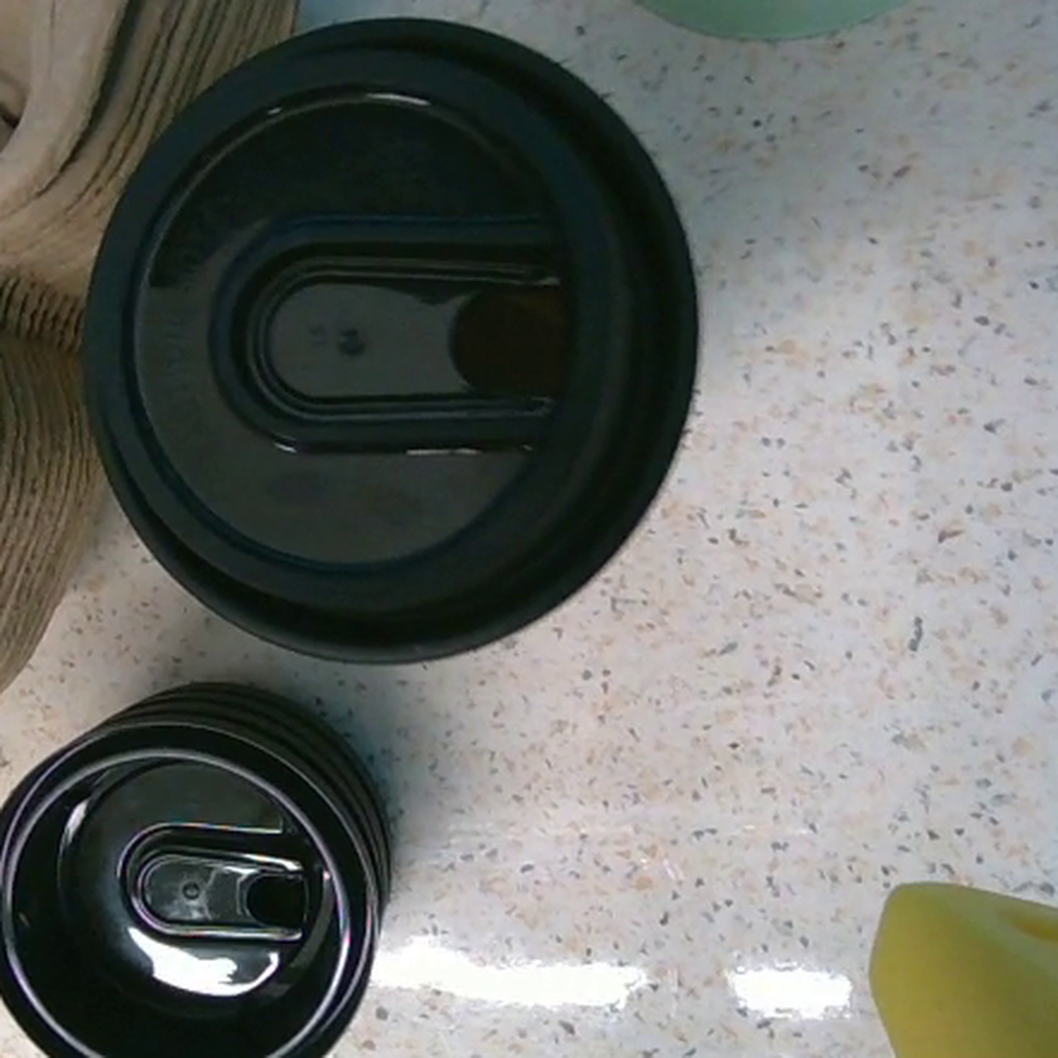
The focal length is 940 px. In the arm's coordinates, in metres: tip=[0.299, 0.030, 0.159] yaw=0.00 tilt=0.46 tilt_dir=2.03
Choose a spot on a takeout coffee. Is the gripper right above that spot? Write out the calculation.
Takeout coffee: at (391, 336)
Spot straight below the gripper: (531, 689)
Error right in the picture: about -0.009 m
Error up in the picture: about 0.065 m
Picture right, in the arm's axes = (cos(yaw), sin(yaw)) = (cos(0.00), sin(0.00)) = (1.000, 0.000)
Picture up, in the arm's axes = (-sin(yaw), cos(yaw)) = (0.000, 1.000)
Move = error right * picture right + error up * picture up = -0.009 * (1.000, 0.000) + 0.065 * (0.000, 1.000) = (-0.009, 0.065) m
New position = tip + move = (0.299, 0.030) + (-0.009, 0.065) = (0.290, 0.095) m
Distance to move = sqrt((-0.009)^2 + 0.065^2) = 0.066 m
Lined up (within 0.02 m)? 0.066 >= 0.02, so no
